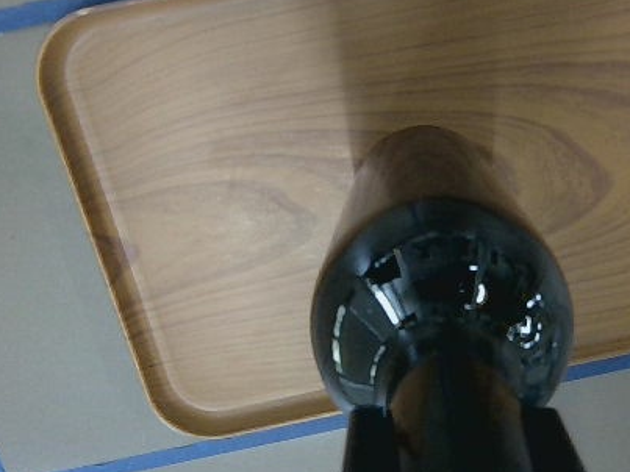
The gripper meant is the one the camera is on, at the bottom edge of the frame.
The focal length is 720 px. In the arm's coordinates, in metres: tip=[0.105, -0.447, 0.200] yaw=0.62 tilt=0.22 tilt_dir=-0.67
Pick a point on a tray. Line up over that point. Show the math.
Tray: at (216, 110)
Where the gripper would land: (396, 184)
Gap right in the picture ~ -0.083 m
Gap up in the picture ~ 0.039 m
Picture right, in the arm's axes = (cos(yaw), sin(yaw)) = (cos(0.62), sin(0.62)) = (0.814, 0.581)
Picture up, in the arm's axes = (-sin(yaw), cos(yaw)) = (-0.581, 0.814)
Move = gap right * picture right + gap up * picture up = -0.083 * (0.814, 0.581) + 0.039 * (-0.581, 0.814) = (-0.090, -0.016) m
Target = tip + move = (0.105, -0.447) + (-0.090, -0.016) = (0.015, -0.463) m
Distance to move = sqrt((-0.090)**2 + (-0.016)**2) = 0.091 m
Lined up to begin with (within 0.02 m)? 0.091 >= 0.02, so no
